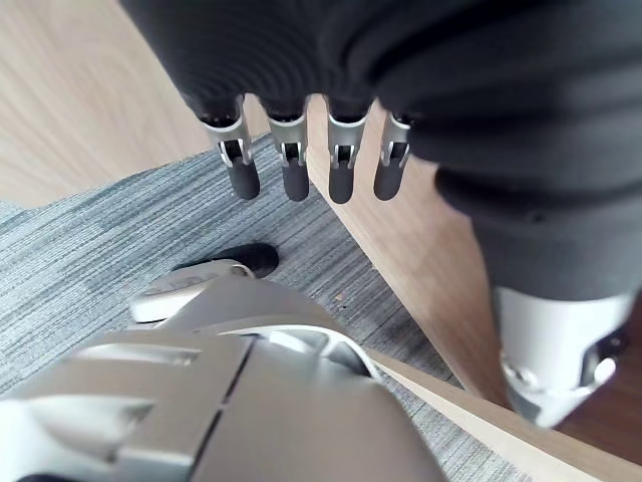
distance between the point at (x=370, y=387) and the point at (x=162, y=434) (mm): 53
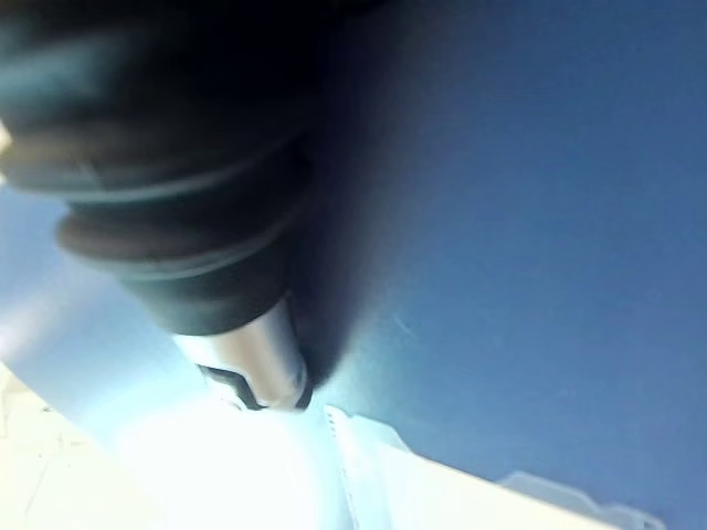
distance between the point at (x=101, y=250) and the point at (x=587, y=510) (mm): 112
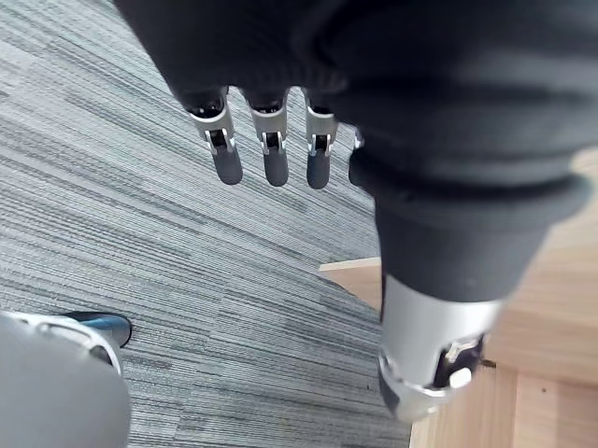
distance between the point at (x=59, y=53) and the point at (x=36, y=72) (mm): 58
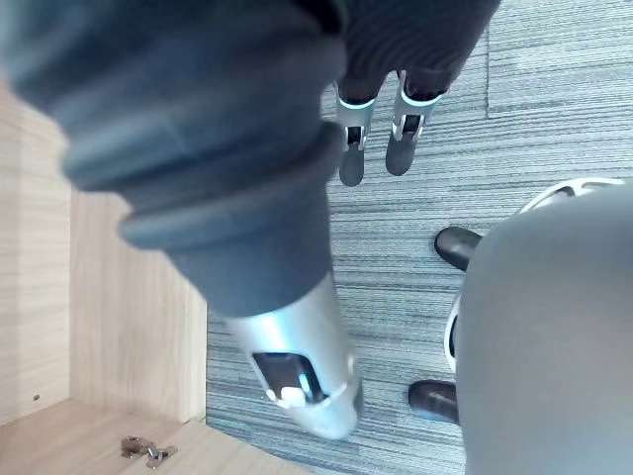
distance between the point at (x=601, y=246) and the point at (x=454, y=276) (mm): 493
